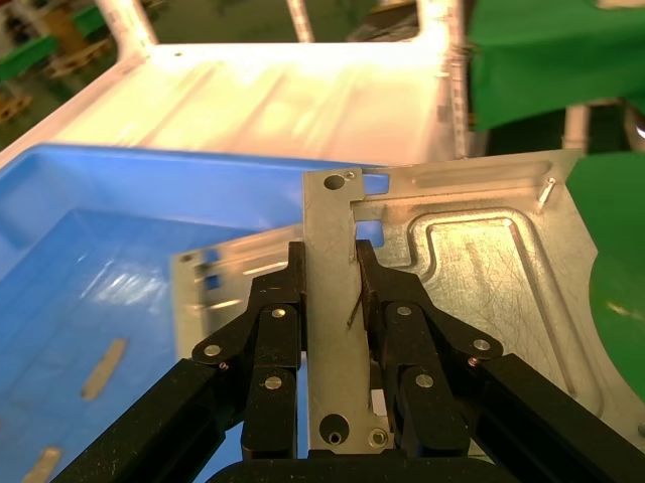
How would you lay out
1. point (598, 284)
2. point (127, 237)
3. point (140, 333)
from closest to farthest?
1. point (140, 333)
2. point (127, 237)
3. point (598, 284)

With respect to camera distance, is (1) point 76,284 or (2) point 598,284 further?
(2) point 598,284

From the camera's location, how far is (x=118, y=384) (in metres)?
0.305

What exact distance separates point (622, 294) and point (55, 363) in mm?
591

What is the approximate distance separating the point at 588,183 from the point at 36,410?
28.47 inches

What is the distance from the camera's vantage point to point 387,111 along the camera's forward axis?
48.2 centimetres

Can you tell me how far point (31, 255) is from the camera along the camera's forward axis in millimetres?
420

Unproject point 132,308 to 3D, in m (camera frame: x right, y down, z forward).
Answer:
(-0.156, 0.055, 0.351)

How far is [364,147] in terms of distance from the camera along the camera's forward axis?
0.451m

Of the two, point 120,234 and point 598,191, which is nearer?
point 120,234

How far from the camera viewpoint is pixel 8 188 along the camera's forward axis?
15.70 inches

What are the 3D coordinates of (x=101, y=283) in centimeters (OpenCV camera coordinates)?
(-19.7, 3.7, 37.8)

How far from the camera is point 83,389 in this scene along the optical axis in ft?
1.006

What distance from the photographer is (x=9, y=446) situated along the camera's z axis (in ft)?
0.933

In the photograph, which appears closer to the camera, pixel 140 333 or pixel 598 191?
pixel 140 333

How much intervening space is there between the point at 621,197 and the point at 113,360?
0.665 metres

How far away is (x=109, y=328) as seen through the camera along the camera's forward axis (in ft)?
1.120

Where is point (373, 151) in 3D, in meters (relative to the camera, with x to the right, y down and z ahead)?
(0.050, -0.090, 0.443)

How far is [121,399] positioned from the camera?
296 mm

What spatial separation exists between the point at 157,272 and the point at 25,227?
6.41 inches

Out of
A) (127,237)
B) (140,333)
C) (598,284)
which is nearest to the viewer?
(140,333)

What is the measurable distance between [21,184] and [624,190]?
748 millimetres

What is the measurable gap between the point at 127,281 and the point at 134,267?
1.6 cm
